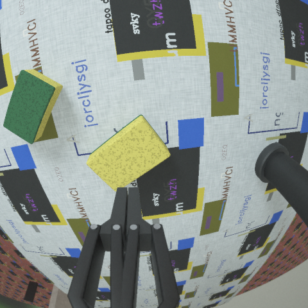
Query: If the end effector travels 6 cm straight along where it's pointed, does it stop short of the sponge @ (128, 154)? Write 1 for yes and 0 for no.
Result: 1
